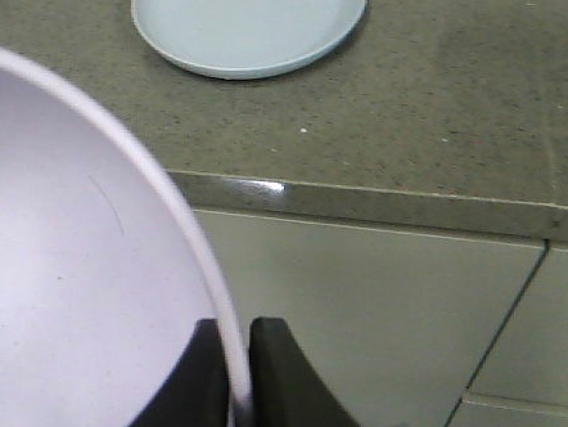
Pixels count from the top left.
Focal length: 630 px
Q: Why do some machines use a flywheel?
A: A flywheel stores energy as it spins, which helps keep a machine's motion smooth and steady.
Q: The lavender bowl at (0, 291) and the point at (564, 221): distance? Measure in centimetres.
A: Approximately 43.7 cm
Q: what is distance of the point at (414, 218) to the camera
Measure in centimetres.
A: Approximately 50.9 cm
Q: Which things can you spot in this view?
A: I can see a pale lavender-white dish, a light blue plate, a speckled stone surface, pale panels with dark seams below it, and dark gripper fingers.
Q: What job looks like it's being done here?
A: It looks like a gripper is handling a dish, perhaps to move it to or from the stone surface.
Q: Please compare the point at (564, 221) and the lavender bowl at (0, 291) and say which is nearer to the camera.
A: The lavender bowl at (0, 291)
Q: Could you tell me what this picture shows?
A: It shows a close-up of a pale, rounded dish at dark gripper fingers, with a light plate resting on a speckled stone surface behind it.
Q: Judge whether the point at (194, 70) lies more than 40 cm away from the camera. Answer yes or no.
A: Yes
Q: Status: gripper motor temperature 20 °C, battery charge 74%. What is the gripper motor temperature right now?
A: The gripper motor temperature is 20 °C.
